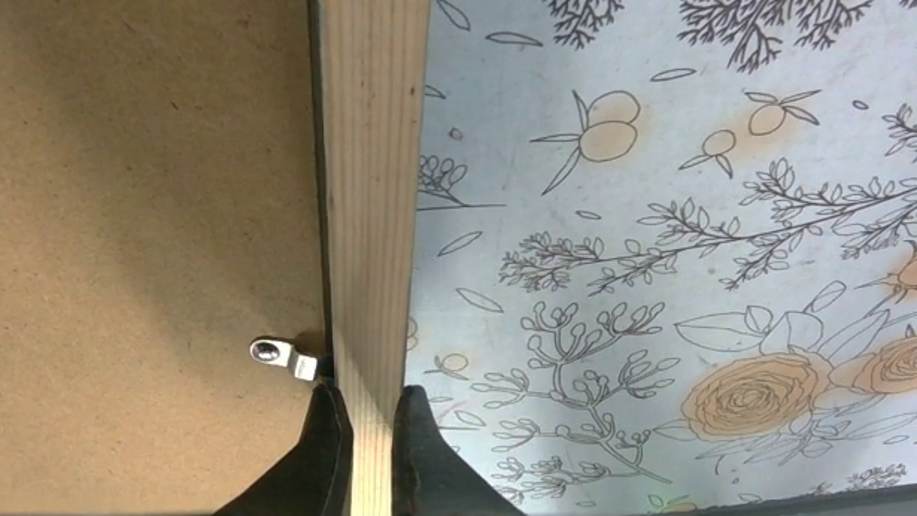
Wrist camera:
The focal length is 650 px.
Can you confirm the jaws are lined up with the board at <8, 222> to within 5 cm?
no
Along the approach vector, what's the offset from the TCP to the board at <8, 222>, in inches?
0.7
